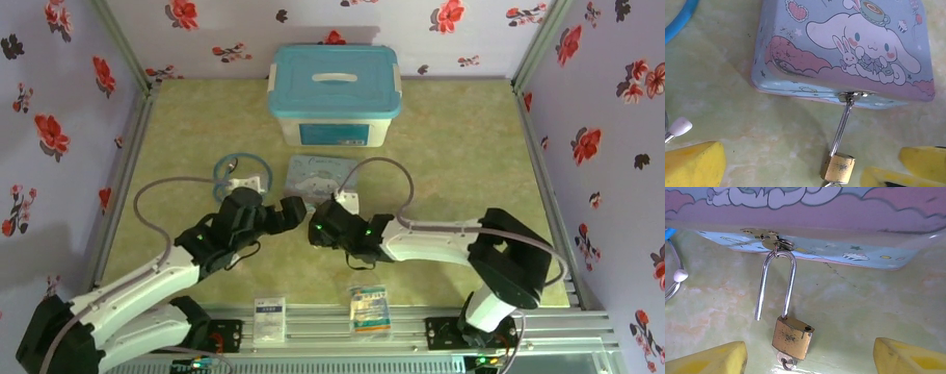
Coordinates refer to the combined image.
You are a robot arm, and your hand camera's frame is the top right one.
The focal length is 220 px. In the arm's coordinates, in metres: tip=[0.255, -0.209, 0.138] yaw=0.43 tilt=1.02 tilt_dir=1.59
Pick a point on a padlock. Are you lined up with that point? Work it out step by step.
Padlock: at (838, 167)
Spot straight below the gripper: (757, 147)
Error right in the image ≈ 0.075 m
Error up in the image ≈ -0.016 m
Image right, in the arm's axes = (cos(yaw), sin(yaw)) = (cos(0.43), sin(0.43)) = (0.909, 0.417)
Image up, in the arm's axes = (-sin(yaw), cos(yaw)) = (-0.417, 0.909)
Move = error right * image right + error up * image up = 0.075 * (0.909, 0.417) + (-0.016) * (-0.417, 0.909) = (0.075, 0.017) m
Goal = tip + move = (0.255, -0.209) + (0.075, 0.017) = (0.330, -0.192) m
Distance to move = sqrt(0.075^2 + 0.017^2) = 0.077 m
Lined up (within 0.02 m)? 0.077 >= 0.02, so no
